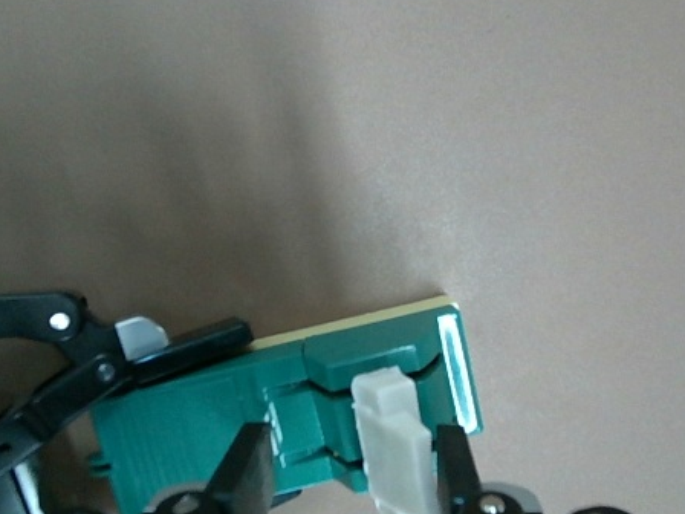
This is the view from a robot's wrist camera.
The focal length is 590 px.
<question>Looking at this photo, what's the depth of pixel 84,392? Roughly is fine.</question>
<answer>Close to 0.17 m.</answer>
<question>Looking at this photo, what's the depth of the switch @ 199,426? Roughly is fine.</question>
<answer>Close to 0.19 m.</answer>
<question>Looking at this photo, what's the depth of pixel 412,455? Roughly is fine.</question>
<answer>Close to 0.14 m.</answer>
